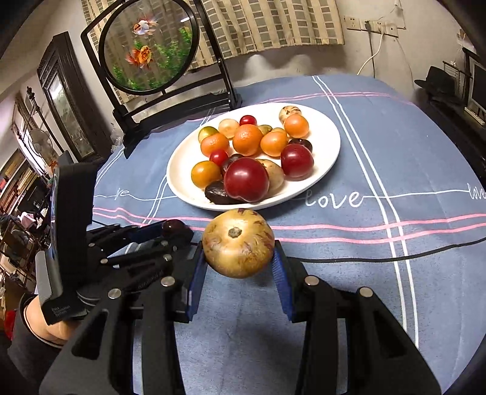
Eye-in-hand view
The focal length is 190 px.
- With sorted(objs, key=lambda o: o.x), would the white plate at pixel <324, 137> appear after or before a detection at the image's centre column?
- After
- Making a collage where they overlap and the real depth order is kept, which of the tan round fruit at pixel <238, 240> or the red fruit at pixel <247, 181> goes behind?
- The red fruit
